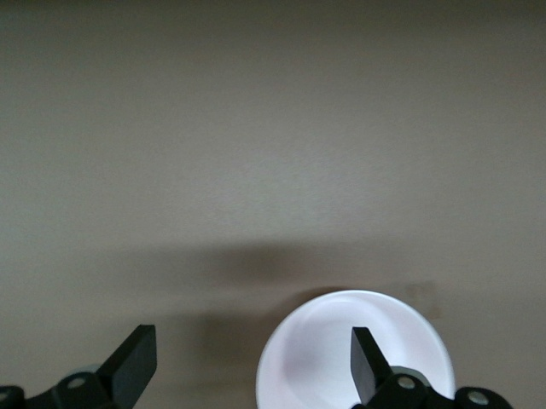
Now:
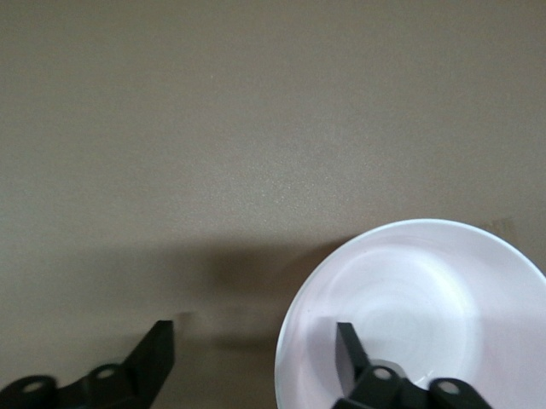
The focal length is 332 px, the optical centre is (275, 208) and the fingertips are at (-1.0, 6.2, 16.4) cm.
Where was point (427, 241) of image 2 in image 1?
[375, 302]
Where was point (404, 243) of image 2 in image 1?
[359, 297]
